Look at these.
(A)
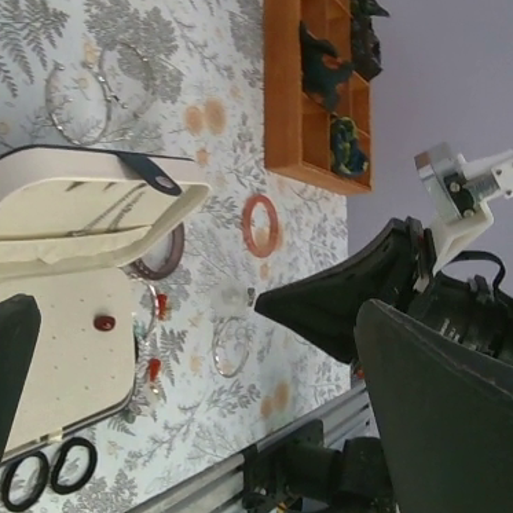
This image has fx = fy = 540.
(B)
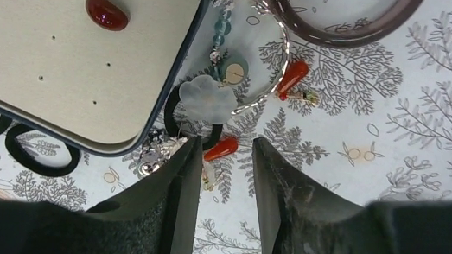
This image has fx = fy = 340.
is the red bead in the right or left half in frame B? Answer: left
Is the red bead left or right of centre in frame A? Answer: left
